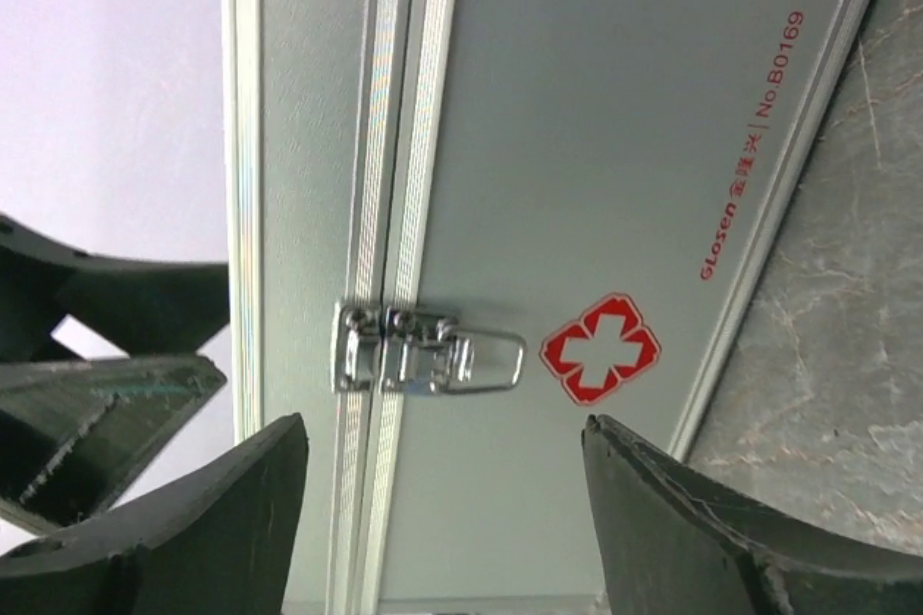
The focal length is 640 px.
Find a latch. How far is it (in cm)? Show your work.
Pixel: (404, 351)
Edges: (333, 348), (525, 355)
Span in the image = √((525 - 333)² + (355 - 348)²) = 192 px
Physical span ≈ 5.8 cm
Depth = focal length · physical span / span in the image = 640 · 5.8 / 192 = 19.3 cm
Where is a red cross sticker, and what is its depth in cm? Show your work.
Pixel: (602, 351)
Edges: (557, 380), (645, 321)
Span in the image = √((645 - 557)² + (380 - 321)²) = 106 px
Physical span ≈ 3.3 cm
Depth = focal length · physical span / span in the image = 640 · 3.3 / 106 = 19.9 cm
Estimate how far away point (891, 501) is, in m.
0.150
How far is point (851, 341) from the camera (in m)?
0.164
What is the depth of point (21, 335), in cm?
26.7
